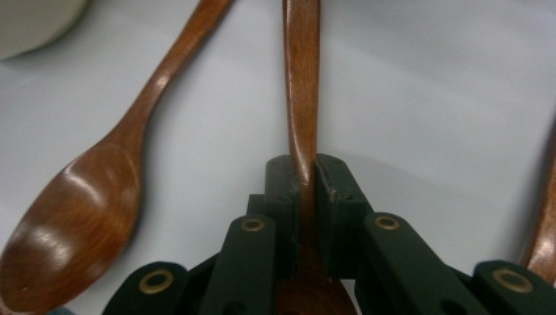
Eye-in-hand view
Which is the more distant of point 249,36 and the brown wooden spoon at pixel 302,92?
a: point 249,36
b: the brown wooden spoon at pixel 302,92
Answer: a
Which is the more distant of point 256,188 and point 308,299?
a: point 256,188
b: point 308,299
Answer: a
In this picture, how far from the camera is point 79,135?
a: 12.6cm
b: 4.5cm
c: 20.9cm
d: 7.6cm
Answer: a
What's the depth to point 472,133?
a: 4.9cm
b: 11.1cm
c: 7.4cm
Answer: b
